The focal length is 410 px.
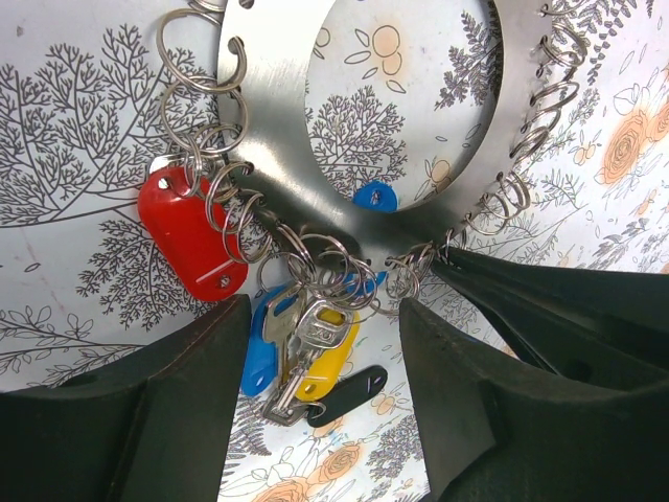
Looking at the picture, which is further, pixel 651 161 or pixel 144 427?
pixel 651 161

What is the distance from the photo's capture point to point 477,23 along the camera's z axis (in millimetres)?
150

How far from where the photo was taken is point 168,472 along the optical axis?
77 mm

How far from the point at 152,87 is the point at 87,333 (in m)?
0.08

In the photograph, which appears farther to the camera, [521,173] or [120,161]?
[521,173]

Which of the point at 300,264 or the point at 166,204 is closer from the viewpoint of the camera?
the point at 166,204

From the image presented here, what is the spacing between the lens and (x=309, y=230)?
0.15 meters

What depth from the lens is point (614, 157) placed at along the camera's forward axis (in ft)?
0.80

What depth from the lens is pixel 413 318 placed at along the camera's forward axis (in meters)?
0.12

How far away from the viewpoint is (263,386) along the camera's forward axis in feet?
0.55

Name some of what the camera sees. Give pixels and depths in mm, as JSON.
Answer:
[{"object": "black tag", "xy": [350, 389], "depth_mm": 203}]

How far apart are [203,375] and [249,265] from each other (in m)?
0.05

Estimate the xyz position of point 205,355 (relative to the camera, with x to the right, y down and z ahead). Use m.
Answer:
(-0.029, 0.024, 0.099)

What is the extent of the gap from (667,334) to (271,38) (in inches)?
5.48

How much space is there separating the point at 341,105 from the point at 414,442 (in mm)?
227

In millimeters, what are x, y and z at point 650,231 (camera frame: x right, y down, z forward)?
(260, -18, 324)

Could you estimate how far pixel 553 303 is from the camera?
145mm

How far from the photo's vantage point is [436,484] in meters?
0.10
